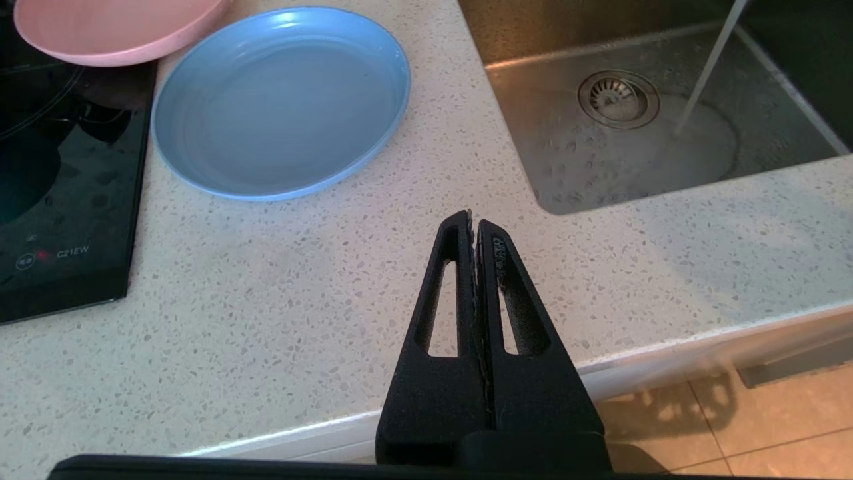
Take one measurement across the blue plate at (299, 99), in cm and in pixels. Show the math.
Physical span ≈ 20.7 cm
Edge pixels: (154, 141), (409, 68)
Span in pixels = sqrt((409 - 154)^2 + (141 - 68)^2) = 265 px
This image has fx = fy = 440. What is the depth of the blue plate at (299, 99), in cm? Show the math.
Distance = focal length * physical span / span in pixels = 440 * 20.7 / 265 = 34.4 cm
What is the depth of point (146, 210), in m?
0.323
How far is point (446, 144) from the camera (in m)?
0.334
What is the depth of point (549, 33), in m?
0.639
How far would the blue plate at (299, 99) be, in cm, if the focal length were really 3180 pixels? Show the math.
Distance = focal length * physical span / span in pixels = 3180 * 20.7 / 265 = 248.4 cm
